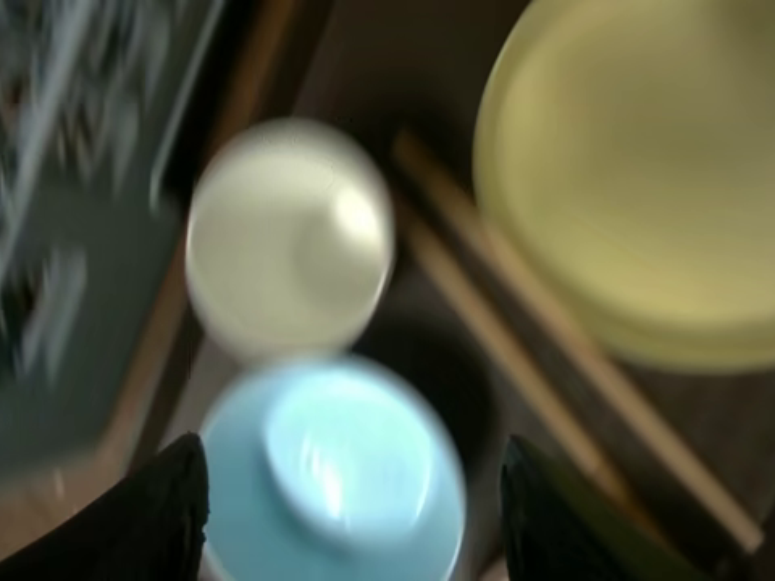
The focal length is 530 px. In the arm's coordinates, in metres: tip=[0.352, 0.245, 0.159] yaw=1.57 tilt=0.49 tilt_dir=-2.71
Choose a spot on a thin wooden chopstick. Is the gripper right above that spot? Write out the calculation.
Thin wooden chopstick: at (483, 236)
Where the gripper would land: (424, 364)
Gap right in the image ≈ 0.028 m
Gap up in the image ≈ 0.062 m
Image right, in the arm's axes = (cos(yaw), sin(yaw)) = (cos(1.57), sin(1.57)) = (0.001, 1.000)
Image up, in the arm's axes = (-sin(yaw), cos(yaw)) = (-1.000, 0.001)
Move = gap right * image right + gap up * image up = 0.028 * (0.001, 1.000) + 0.062 * (-1.000, 0.001) = (-0.062, 0.028) m
New position = tip + move = (0.352, 0.245) + (-0.062, 0.028) = (0.290, 0.273) m
Length of the move = sqrt((-0.062)^2 + 0.028^2) = 0.068 m
Lined up (within 0.02 m)? 0.068 >= 0.02, so no
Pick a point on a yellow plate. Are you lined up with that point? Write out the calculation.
Yellow plate: at (672, 136)
Where the gripper would land: (424, 364)
Gap right in the image ≈ 0.111 m
Gap up in the image ≈ 0.105 m
Image right, in the arm's axes = (cos(yaw), sin(yaw)) = (cos(1.57), sin(1.57)) = (0.001, 1.000)
Image up, in the arm's axes = (-sin(yaw), cos(yaw)) = (-1.000, 0.001)
Move = gap right * image right + gap up * image up = 0.111 * (0.001, 1.000) + 0.105 * (-1.000, 0.001) = (-0.105, 0.111) m
New position = tip + move = (0.352, 0.245) + (-0.105, 0.111) = (0.247, 0.356) m
Length of the move = sqrt((-0.105)^2 + 0.111^2) = 0.153 m
Lined up (within 0.02 m)? 0.153 >= 0.02, so no
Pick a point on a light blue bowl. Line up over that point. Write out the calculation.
Light blue bowl: at (278, 539)
Where the gripper would land: (424, 364)
Gap right in the image ≈ -0.071 m
Gap up in the image ≈ -0.089 m
Image right, in the arm's axes = (cos(yaw), sin(yaw)) = (cos(1.57), sin(1.57)) = (0.001, 1.000)
Image up, in the arm's axes = (-sin(yaw), cos(yaw)) = (-1.000, 0.001)
Move = gap right * image right + gap up * image up = -0.071 * (0.001, 1.000) + (-0.089) * (-1.000, 0.001) = (0.089, -0.071) m
New position = tip + move = (0.352, 0.245) + (0.089, -0.071) = (0.441, 0.174) m
Length of the move = sqrt(0.089^2 + (-0.071)^2) = 0.114 m
Already lined up (within 0.02 m)? 0.114 >= 0.02, so no
